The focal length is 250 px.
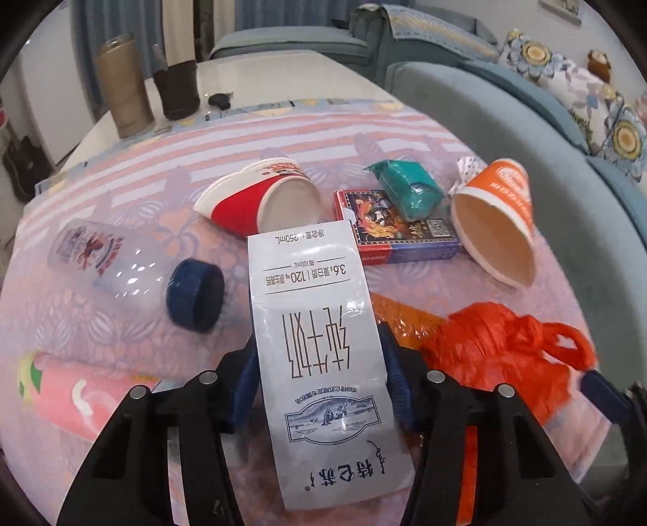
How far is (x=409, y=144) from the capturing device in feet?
0.86

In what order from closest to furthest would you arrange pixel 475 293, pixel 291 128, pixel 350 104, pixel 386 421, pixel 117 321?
pixel 386 421 → pixel 117 321 → pixel 475 293 → pixel 291 128 → pixel 350 104

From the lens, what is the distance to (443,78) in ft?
1.87

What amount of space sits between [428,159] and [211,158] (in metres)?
0.24

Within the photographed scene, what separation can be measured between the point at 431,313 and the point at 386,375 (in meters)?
0.08

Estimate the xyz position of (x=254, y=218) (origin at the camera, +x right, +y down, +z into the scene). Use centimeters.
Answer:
(-4.1, -2.9, 14.3)

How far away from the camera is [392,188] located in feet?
0.56

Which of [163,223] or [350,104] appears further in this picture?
[350,104]

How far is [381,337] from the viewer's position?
10.5 centimetres

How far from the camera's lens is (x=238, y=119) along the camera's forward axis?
0.919ft

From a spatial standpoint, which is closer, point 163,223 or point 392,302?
point 392,302

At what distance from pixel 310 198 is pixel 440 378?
0.426ft

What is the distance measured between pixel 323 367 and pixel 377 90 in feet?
1.73

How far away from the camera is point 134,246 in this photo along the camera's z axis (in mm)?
115

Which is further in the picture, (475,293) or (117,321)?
(475,293)

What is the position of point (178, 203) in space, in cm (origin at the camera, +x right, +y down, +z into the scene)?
(-13.0, -5.8, 19.2)

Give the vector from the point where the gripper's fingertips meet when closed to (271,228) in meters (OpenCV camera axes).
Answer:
(-0.032, -0.059, 0.022)

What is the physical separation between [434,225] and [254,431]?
0.18 m

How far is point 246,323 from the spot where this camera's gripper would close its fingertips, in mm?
48

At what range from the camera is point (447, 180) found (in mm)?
233

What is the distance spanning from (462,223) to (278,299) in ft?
0.48

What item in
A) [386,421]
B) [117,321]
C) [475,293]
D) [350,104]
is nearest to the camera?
[386,421]

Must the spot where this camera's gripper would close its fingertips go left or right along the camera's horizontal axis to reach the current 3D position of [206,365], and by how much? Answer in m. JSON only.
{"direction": "left", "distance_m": 0.068}

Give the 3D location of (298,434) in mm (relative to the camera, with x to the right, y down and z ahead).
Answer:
(-10, 64, 80)

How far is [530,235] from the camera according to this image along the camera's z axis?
13.6 cm

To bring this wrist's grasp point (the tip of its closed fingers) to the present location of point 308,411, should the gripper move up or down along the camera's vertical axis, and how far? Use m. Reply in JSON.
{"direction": "down", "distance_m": 0.021}

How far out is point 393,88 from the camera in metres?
0.80
